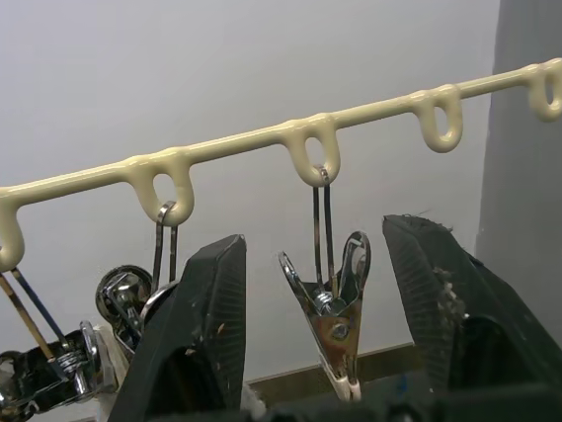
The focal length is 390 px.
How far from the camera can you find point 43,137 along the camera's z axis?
69.3 centimetres

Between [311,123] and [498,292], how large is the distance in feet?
0.264

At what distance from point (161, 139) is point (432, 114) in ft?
2.156

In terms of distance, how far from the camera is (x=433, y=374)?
73 millimetres

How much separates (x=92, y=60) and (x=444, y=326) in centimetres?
74.8

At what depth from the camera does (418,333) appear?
0.079 m

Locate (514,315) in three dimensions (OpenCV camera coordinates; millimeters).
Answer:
(40, 18, 65)

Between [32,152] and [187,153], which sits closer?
[187,153]

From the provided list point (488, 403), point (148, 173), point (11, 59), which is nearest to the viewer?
point (488, 403)

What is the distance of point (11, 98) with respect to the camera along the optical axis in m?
0.665

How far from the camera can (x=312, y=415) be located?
0.192 ft

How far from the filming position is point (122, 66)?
67.9 centimetres

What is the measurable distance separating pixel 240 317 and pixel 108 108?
708 millimetres

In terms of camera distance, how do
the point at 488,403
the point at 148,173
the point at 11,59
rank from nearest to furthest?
the point at 488,403 → the point at 148,173 → the point at 11,59

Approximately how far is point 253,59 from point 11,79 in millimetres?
410

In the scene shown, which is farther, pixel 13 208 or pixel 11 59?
pixel 11 59

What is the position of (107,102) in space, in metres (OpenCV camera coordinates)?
(-0.307, -0.192, 0.693)

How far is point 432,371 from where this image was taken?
0.240 ft

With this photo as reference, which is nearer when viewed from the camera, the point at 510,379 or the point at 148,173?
the point at 510,379

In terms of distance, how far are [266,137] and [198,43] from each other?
24.76 inches

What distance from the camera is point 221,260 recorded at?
0.088 metres

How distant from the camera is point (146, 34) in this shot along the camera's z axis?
66.8 cm

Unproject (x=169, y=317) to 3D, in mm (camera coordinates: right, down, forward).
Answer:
(-20, 19, 69)
